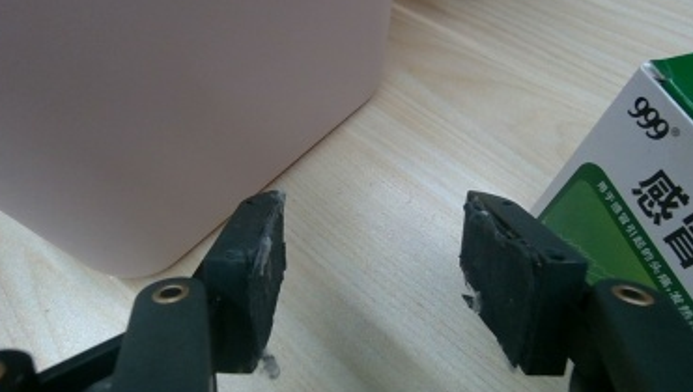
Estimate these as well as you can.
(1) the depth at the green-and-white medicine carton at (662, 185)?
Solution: ~9.7 centimetres
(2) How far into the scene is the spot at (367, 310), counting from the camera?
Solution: ~14.1 centimetres
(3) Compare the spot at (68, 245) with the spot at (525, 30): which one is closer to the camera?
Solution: The spot at (68, 245)
